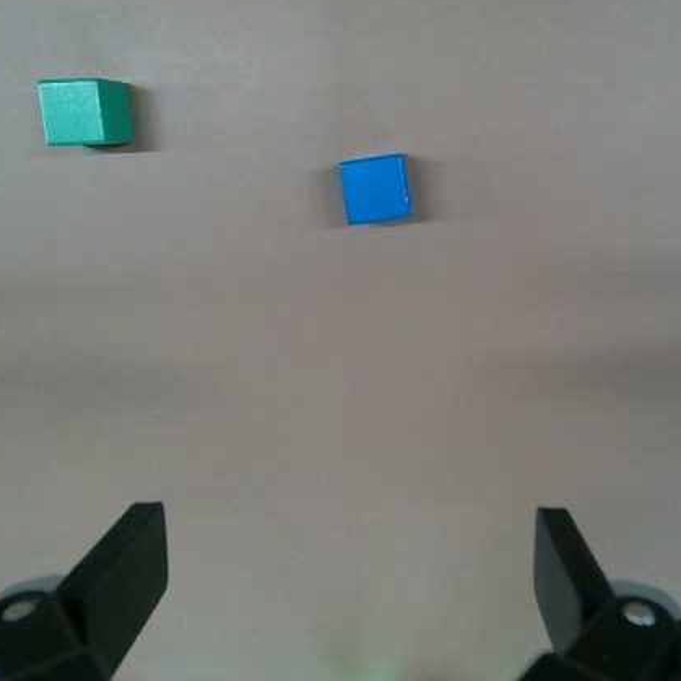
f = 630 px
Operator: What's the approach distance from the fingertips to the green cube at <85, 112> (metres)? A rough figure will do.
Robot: The green cube at <85, 112>: 0.35 metres.
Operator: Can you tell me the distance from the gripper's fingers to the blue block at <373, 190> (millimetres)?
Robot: About 365 millimetres.
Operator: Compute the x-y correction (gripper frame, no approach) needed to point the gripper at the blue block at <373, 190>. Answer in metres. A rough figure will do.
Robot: You'd move 0.01 metres left and 0.10 metres up.
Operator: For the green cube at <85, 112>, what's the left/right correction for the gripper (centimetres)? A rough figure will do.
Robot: About 23 centimetres left, I think.
